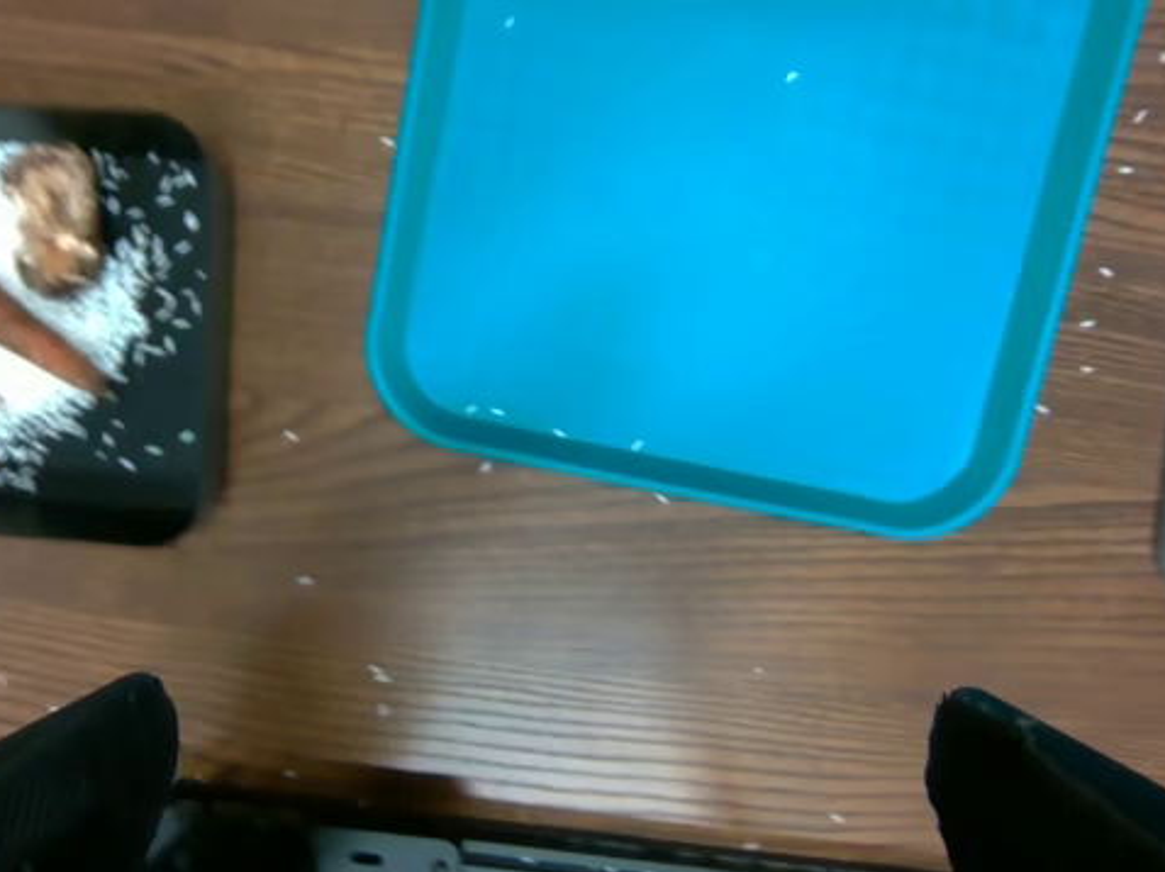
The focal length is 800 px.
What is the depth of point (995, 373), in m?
0.370
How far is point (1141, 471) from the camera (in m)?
0.376
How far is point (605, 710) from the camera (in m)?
0.395
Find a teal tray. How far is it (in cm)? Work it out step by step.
Position in the image: (734, 222)
Edge pixels: (399, 159), (1069, 278)
Size in the image = sqrt((1069 - 399)^2 + (278 - 159)^2) = 680 px
True size: about 30.5 cm
Distance = focal length * true size / size in the image = 800 * 30.5 / 680 = 35.9 cm
